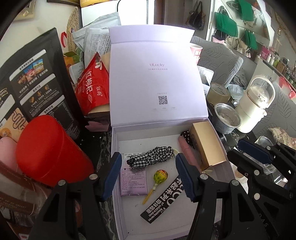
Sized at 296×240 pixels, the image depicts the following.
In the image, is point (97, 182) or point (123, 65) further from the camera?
point (123, 65)

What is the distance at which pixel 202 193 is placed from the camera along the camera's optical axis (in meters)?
0.06

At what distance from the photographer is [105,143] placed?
265 millimetres

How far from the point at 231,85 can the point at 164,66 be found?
173.7cm

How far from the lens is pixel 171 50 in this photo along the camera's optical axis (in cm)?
24.9

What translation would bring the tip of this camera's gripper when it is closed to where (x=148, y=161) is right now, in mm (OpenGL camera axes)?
(1, -35, -73)

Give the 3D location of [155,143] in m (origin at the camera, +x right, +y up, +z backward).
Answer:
(0.019, -0.045, -0.264)

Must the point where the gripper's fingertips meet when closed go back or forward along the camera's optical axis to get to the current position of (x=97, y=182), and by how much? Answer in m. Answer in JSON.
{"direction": "back", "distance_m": 0.059}

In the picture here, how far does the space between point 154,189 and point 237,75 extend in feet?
6.84

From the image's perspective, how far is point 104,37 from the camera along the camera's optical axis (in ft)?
0.84

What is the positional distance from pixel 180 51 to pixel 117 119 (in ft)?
0.79

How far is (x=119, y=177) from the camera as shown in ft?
0.64

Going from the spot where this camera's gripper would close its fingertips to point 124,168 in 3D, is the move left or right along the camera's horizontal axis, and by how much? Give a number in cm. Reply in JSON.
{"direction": "left", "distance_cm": 4.4}

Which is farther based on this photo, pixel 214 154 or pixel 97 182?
pixel 214 154

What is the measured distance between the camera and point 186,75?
247 mm

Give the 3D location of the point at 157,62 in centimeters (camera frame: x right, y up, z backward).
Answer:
(2.4, 14.9, -24.2)

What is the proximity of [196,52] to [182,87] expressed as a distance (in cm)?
19.2

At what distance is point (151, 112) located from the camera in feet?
0.76

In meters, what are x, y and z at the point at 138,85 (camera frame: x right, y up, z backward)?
(-0.019, 0.085, -0.233)

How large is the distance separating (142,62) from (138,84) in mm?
61

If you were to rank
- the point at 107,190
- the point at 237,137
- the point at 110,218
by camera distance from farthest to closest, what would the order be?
the point at 237,137
the point at 110,218
the point at 107,190

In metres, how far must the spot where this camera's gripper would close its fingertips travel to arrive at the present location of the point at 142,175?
0.09

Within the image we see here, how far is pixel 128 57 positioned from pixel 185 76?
146mm

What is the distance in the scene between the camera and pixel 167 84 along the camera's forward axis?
0.787 ft

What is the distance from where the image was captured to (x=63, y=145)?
0.395ft

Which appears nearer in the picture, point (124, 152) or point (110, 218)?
point (110, 218)

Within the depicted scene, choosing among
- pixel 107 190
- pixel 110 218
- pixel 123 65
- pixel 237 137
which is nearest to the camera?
pixel 107 190
